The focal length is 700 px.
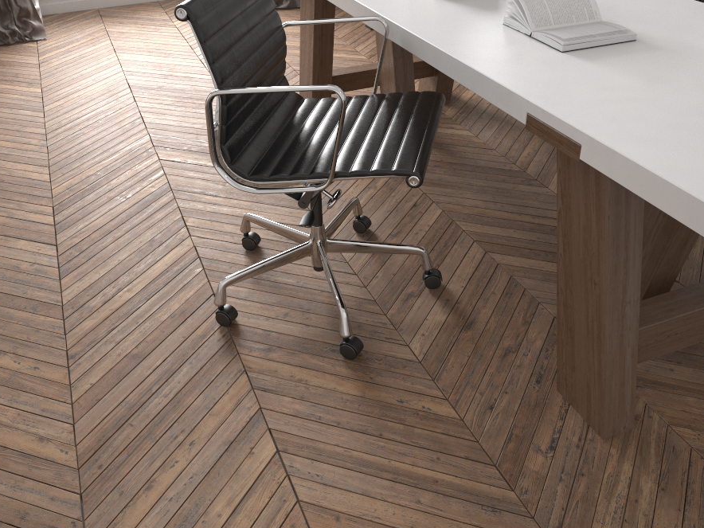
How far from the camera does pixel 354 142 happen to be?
1816mm

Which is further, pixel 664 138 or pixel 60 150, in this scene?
pixel 60 150

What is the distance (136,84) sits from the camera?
3.71m

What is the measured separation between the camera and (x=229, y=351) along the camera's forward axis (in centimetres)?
197

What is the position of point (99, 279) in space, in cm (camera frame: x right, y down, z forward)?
(-81, 5, 226)

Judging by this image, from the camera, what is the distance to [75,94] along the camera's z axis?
3.61 metres

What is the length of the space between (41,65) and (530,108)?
11.3 feet

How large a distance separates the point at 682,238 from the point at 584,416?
0.50m

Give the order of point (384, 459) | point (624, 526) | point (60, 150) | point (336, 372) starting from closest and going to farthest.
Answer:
1. point (624, 526)
2. point (384, 459)
3. point (336, 372)
4. point (60, 150)

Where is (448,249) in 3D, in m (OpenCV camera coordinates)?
(0.32, -0.05, 2.36)

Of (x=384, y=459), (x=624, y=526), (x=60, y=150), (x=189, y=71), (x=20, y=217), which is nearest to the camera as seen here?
(x=624, y=526)

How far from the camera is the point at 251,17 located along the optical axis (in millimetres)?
1825

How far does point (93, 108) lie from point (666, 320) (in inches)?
111

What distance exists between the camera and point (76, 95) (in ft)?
11.8

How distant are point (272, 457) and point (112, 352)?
0.61 meters

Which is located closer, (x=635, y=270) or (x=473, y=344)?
(x=635, y=270)

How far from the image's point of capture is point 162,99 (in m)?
3.52

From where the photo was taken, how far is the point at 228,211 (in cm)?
259

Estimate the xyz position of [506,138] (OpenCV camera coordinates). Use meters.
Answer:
(0.67, -0.55, 3.05)

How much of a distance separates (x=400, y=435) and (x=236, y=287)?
76 cm

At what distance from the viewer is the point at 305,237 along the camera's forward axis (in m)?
2.16

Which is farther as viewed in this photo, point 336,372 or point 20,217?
point 20,217

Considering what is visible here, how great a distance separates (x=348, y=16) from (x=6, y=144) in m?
2.49
